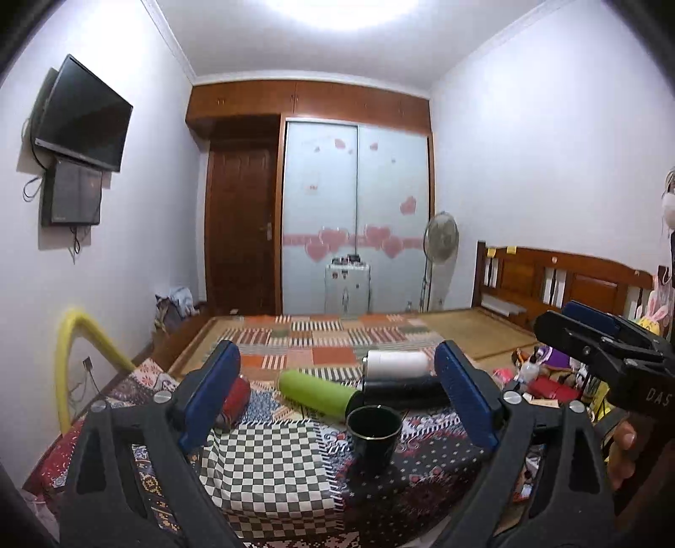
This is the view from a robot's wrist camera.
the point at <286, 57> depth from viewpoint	173 centimetres
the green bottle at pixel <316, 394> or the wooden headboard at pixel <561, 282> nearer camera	The green bottle
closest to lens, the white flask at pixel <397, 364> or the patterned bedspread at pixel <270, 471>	The patterned bedspread
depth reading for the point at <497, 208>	156 centimetres
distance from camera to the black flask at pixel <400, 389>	43 centimetres
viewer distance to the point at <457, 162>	201 centimetres
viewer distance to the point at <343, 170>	232 centimetres
